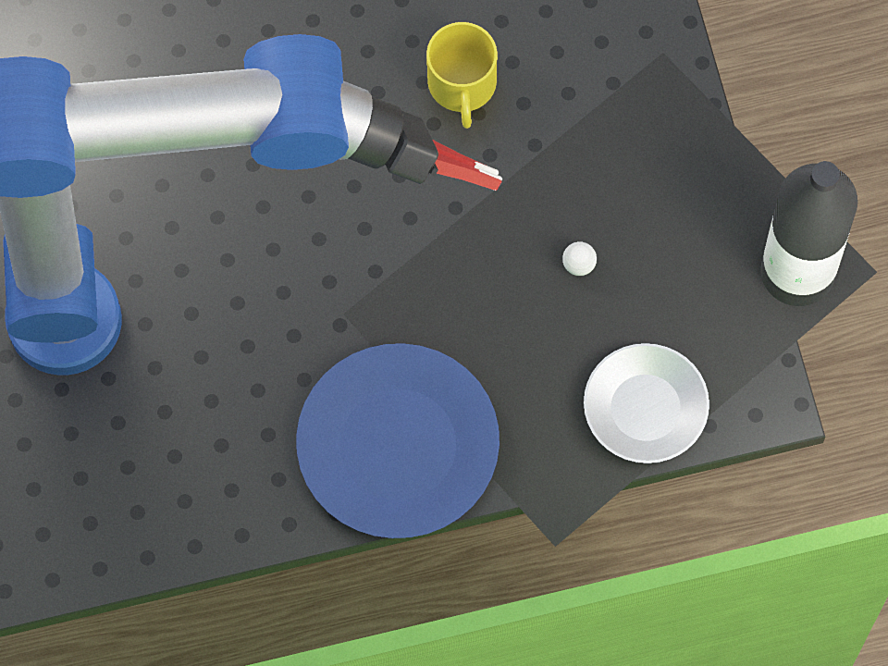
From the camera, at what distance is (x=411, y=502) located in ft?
11.995

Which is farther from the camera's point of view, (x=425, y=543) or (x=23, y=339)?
(x=425, y=543)

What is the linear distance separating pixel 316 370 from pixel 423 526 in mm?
232

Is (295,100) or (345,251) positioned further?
(345,251)

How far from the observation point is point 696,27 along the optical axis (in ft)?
12.635

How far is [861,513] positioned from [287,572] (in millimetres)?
833

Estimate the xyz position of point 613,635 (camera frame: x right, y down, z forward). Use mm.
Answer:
(183, 326, 3432)

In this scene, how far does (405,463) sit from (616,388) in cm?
26.1

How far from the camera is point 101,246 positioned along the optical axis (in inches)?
148.31

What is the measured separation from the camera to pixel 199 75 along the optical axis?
3.260 m

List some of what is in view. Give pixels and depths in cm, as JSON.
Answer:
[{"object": "bottle", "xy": [808, 233], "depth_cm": 351.3}]

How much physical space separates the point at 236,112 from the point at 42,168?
0.738ft

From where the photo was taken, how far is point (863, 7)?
4.844 m

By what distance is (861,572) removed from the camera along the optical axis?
343.4 centimetres

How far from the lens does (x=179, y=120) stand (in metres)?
3.220

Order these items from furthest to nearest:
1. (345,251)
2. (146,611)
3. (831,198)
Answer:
(146,611)
(345,251)
(831,198)

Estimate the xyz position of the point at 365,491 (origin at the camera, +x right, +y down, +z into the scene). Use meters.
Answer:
(-0.090, 0.183, 3.663)

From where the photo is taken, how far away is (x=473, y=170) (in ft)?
11.145
